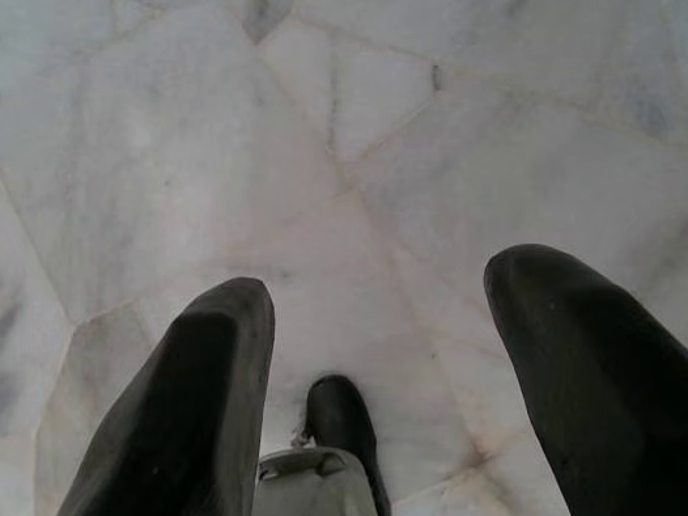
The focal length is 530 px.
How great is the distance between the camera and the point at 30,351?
0.67 meters

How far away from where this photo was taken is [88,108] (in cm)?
67.7

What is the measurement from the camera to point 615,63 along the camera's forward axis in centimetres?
64.1

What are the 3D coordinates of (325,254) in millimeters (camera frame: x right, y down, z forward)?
(-24, -3, 654)

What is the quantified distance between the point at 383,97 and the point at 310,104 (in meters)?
0.09

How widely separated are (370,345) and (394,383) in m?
0.05

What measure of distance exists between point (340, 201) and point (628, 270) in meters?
0.35

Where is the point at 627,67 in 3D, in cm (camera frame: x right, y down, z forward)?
(33.6, -22.6, 64.1)

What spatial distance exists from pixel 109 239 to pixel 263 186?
213 mm

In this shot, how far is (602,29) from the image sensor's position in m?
0.64

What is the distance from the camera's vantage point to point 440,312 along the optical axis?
643mm

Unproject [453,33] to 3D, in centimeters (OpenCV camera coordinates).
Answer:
(13.2, -27.1, 64.8)

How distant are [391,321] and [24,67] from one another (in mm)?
582

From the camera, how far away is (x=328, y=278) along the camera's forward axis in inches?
25.70

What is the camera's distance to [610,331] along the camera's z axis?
0.07 metres

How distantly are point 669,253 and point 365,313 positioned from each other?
1.210 feet

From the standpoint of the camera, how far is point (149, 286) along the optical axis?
66.6 cm

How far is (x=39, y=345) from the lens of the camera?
670mm
